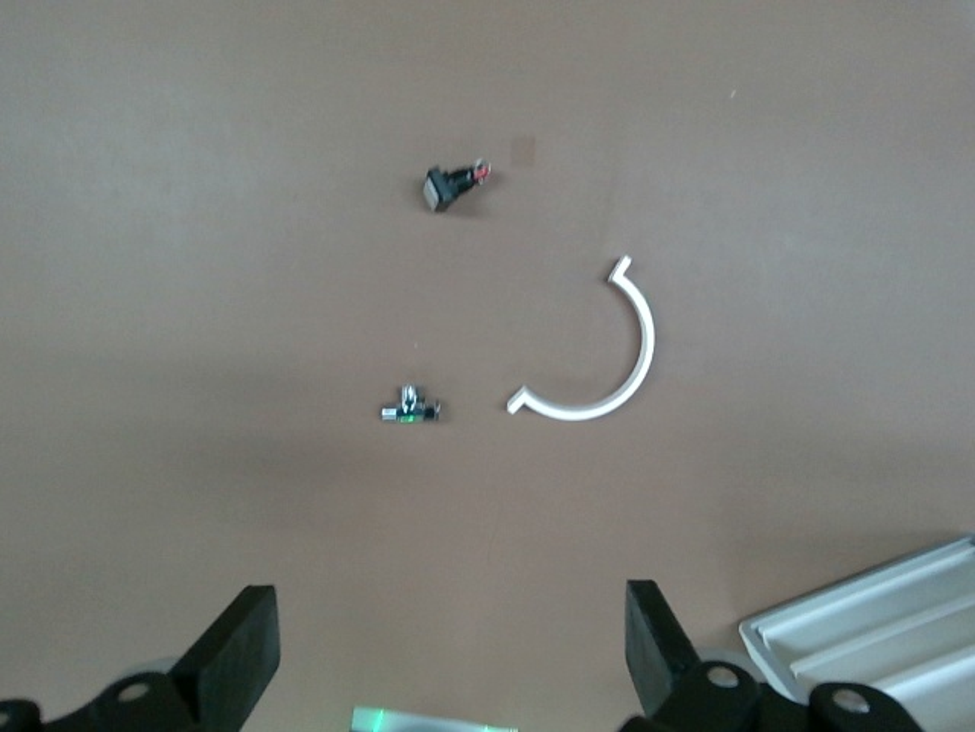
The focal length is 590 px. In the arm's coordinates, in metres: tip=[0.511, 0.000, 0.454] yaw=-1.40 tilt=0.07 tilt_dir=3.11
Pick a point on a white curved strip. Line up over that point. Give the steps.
White curved strip: at (523, 397)
Going straight down, the gripper lands at: (488, 361)
Gap right in the image ≈ 0.035 m
Gap up in the image ≈ -0.036 m
Image right, in the arm's axes = (cos(yaw), sin(yaw)) = (cos(-1.40), sin(-1.40)) = (0.170, -0.985)
Image up, in the arm's axes = (-sin(yaw), cos(yaw)) = (0.985, 0.170)
Move = gap right × image right + gap up × image up = 0.035 × (0.170, -0.985) + (-0.036) × (0.985, 0.170) = (-0.030, -0.041) m
Goal = tip + move = (0.511, 0.000) + (-0.030, -0.041) = (0.481, -0.041) m
Distance to move = √((-0.030)² + (-0.041)²) = 0.051 m
Lined up before moving (within 0.02 m)? 0.051 ≥ 0.02, so no
